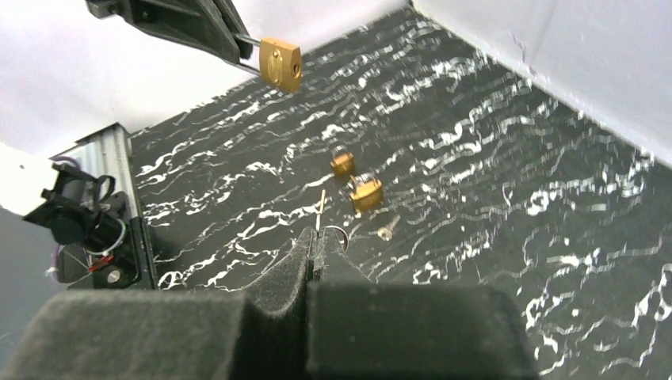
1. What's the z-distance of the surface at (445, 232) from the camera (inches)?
18.5
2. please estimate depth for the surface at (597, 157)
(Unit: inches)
19.5
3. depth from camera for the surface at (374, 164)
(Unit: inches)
22.0
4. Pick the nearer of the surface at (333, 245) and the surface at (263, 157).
surface at (333, 245)
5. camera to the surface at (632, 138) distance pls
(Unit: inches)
19.7
